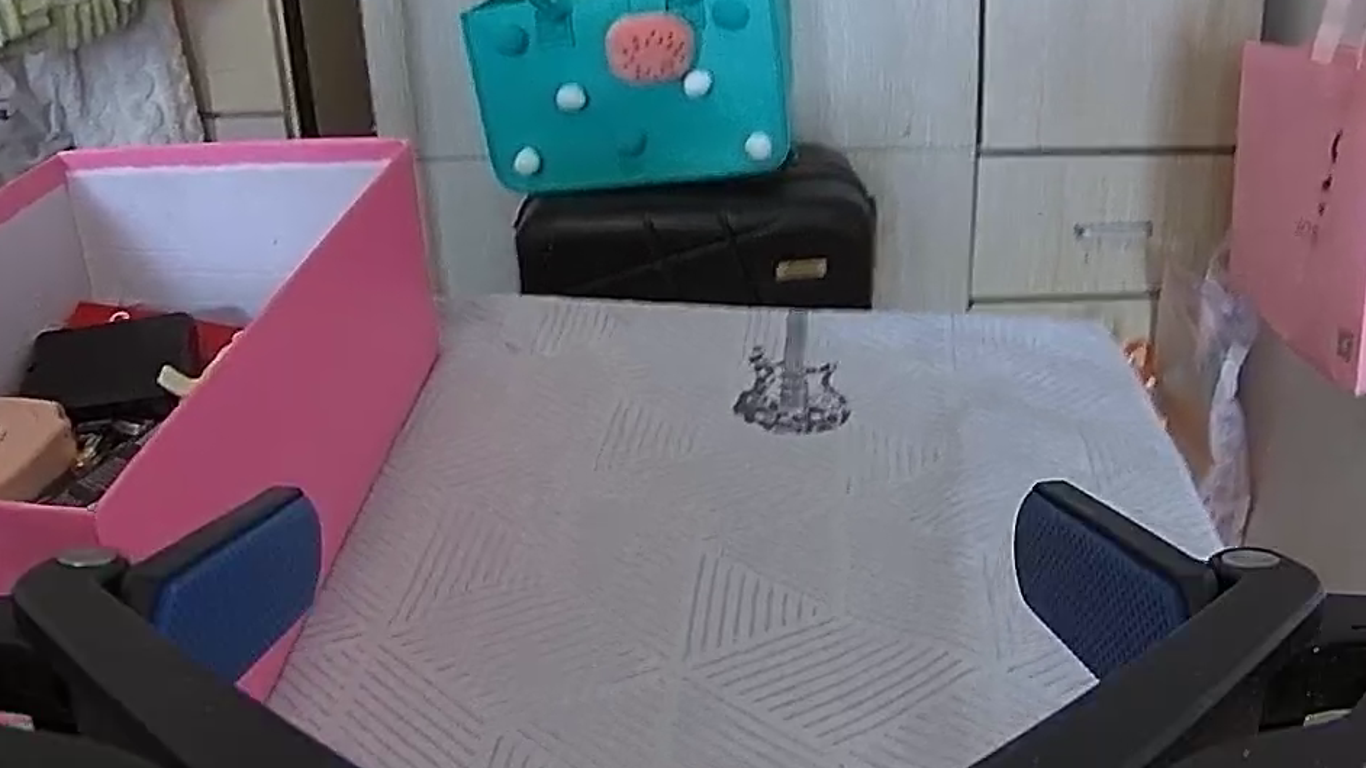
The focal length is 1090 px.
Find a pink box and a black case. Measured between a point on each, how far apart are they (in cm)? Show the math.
Pink box: at (344, 271), depth ~ 40.5 cm
Black case: at (788, 238), depth ~ 105.3 cm
Difference across the image ~ 24.5 cm
Depth difference = 105.3 - 40.5 = 64.8 cm
Straight-line distance = sqrt(difference across the image**2 + depth difference**2) = sqrt(24.5**2 + 64.8**2) = 69.3 cm
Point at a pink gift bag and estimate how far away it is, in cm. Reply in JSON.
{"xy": [1334, 128], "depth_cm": 83.2}
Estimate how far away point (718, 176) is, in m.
1.089
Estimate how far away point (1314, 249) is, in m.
0.853
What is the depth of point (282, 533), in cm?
11.6
